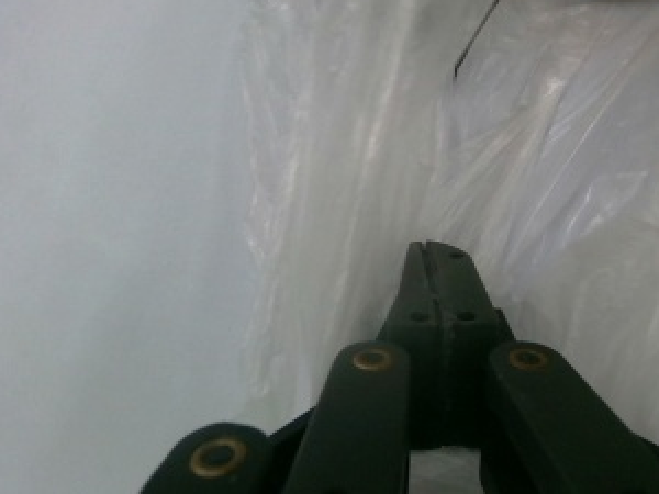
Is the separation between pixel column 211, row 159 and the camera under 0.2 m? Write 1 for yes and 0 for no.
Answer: 1
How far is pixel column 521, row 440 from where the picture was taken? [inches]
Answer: 2.3 in
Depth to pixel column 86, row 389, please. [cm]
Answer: 14.0 cm
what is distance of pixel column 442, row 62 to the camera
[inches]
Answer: 6.2 in
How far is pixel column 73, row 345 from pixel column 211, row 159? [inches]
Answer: 2.6 in
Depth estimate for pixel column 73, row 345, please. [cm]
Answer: 14.4 cm
